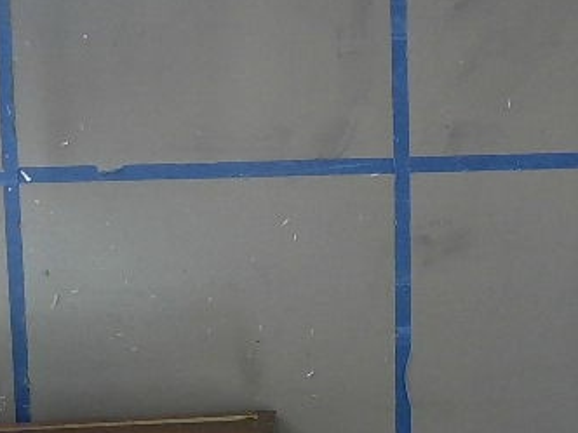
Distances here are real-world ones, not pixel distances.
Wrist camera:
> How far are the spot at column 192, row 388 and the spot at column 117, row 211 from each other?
12.2 cm
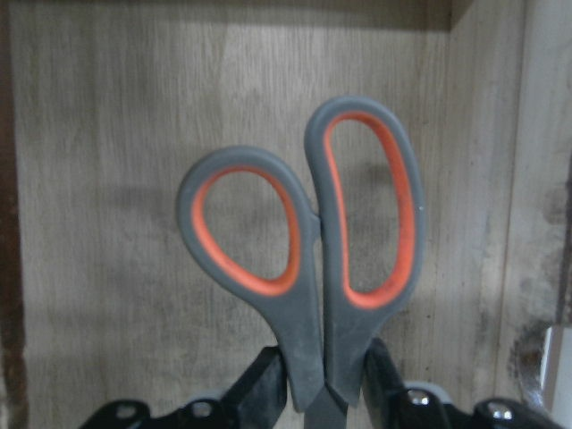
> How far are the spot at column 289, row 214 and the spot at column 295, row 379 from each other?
5.4 cm
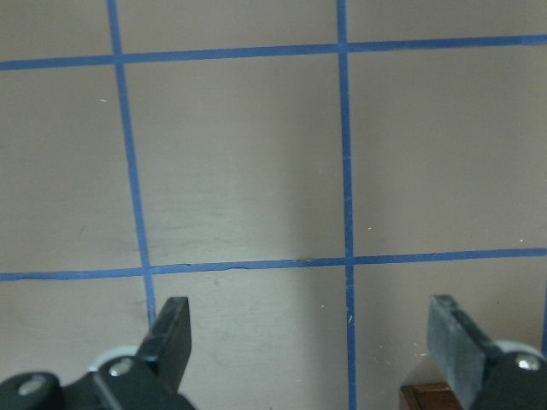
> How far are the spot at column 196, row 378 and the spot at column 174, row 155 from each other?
27.5 cm
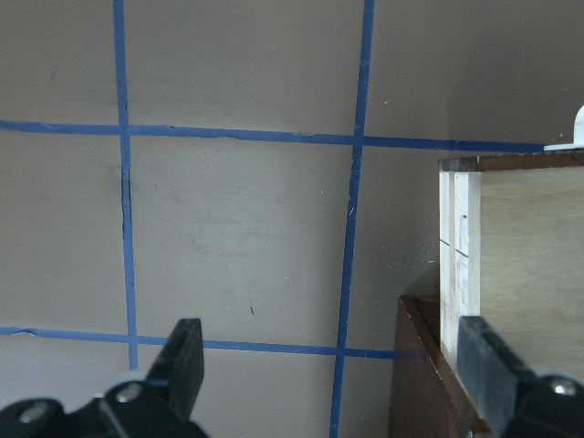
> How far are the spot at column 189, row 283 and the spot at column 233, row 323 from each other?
6.6 cm
